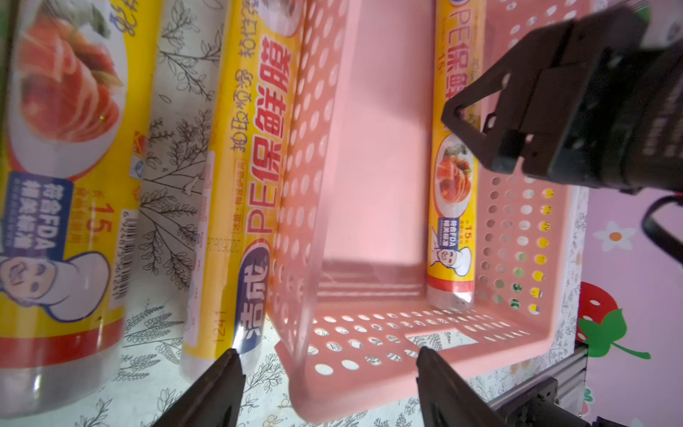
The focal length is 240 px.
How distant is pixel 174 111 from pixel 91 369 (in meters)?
0.117

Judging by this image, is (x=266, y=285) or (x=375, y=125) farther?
(x=375, y=125)

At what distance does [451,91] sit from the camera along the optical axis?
0.199 metres

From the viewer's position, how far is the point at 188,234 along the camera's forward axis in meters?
0.136

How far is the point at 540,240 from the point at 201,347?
285mm

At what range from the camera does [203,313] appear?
4.52 inches

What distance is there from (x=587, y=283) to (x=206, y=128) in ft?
2.552

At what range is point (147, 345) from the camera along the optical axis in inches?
5.08

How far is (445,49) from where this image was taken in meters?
0.203

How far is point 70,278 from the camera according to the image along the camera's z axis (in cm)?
8.6

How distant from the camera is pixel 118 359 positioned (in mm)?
107

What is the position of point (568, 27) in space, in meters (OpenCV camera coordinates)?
(0.112, -0.086, 0.113)

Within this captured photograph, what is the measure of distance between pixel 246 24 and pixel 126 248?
11.1 centimetres

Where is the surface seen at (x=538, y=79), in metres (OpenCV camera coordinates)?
(0.109, -0.070, 0.127)

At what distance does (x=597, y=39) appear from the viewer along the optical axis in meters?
0.105

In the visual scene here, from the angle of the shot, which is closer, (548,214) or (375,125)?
(375,125)

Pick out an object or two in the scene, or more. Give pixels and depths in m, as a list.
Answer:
- yellow roll (251, 166): 0.117 m

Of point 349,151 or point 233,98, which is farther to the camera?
point 349,151
